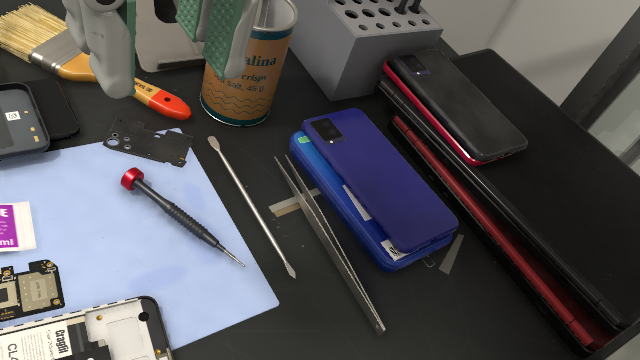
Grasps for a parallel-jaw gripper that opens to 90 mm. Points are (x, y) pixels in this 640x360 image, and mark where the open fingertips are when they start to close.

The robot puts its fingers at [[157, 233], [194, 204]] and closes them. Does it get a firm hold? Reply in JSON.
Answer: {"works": true}

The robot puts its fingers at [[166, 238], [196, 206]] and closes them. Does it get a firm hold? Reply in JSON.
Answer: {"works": true}

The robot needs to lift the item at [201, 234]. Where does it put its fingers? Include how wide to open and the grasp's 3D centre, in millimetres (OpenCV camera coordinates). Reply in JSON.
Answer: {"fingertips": [[170, 236], [195, 211]], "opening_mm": 32, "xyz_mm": [-105, 34, 420]}

